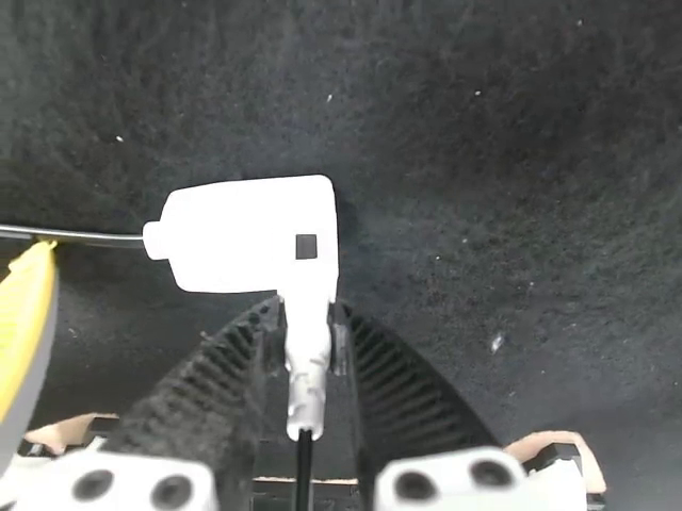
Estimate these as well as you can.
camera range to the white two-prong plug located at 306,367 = 12 cm
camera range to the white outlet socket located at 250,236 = 14 cm
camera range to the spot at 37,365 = 13 cm
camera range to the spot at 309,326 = 13 cm
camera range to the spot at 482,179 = 14 cm
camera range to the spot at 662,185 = 15 cm
